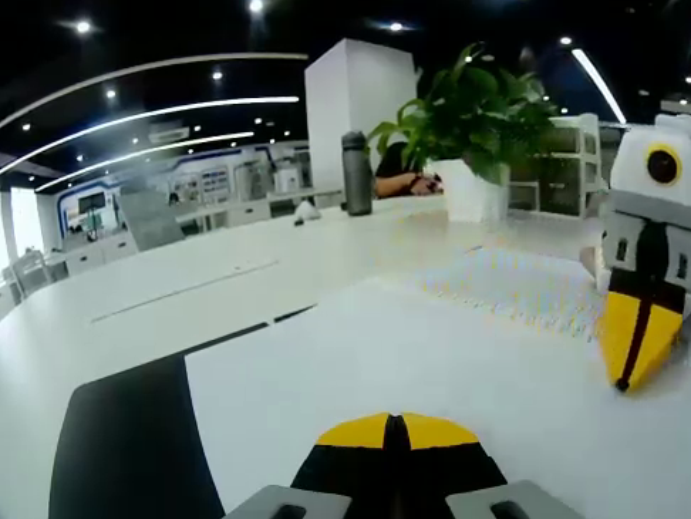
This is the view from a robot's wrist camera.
Please identify which of pixel (250,88) and pixel (184,263) is nearest the camera.
=> pixel (184,263)
How far is pixel (168,398) from me, looking through this camera? In m, please. Leave out the unit.
=> 0.143
distance camera pixel (405,132)
In m, please. Leave out the unit.
=> 0.554
i need the depth for pixel (634,397)
In m, please. Leave out the unit.
=> 0.079
Guess how far pixel (586,467) is from the lens. In m, please. Leave out the unit.
=> 0.062
